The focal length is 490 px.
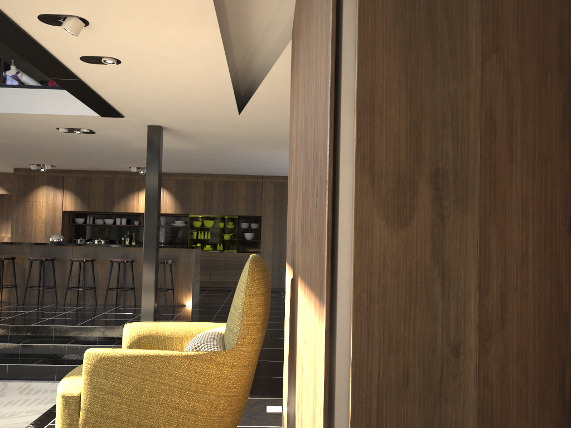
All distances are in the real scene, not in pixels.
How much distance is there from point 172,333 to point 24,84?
25.5m

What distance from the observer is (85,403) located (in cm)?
218

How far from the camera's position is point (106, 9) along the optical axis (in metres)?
3.30

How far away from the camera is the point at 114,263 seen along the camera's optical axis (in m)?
8.58

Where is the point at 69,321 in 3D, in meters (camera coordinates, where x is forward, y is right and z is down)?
(6.77, -2.95, 1.38)

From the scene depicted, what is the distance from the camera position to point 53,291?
28.0 feet

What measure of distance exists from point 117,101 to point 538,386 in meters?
5.33

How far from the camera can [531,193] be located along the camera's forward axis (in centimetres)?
120

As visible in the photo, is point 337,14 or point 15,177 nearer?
point 337,14

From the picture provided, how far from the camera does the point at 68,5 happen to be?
326 centimetres

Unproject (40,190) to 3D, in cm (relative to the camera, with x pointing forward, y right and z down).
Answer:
(1142, -566, -69)

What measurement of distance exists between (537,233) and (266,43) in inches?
153

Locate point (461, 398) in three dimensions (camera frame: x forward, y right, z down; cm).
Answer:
(117, 42, 42)

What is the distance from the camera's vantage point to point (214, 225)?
470 inches

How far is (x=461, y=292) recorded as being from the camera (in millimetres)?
1180

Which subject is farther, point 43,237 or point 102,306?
point 43,237

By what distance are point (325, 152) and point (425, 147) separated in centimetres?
24

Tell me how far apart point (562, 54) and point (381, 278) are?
0.71m

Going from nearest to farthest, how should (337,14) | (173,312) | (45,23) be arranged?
(337,14) → (45,23) → (173,312)

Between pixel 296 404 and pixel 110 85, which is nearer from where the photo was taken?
pixel 296 404

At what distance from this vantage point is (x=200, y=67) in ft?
14.4

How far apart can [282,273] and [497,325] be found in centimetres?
1044

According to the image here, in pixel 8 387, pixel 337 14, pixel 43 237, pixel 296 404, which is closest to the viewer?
pixel 337 14
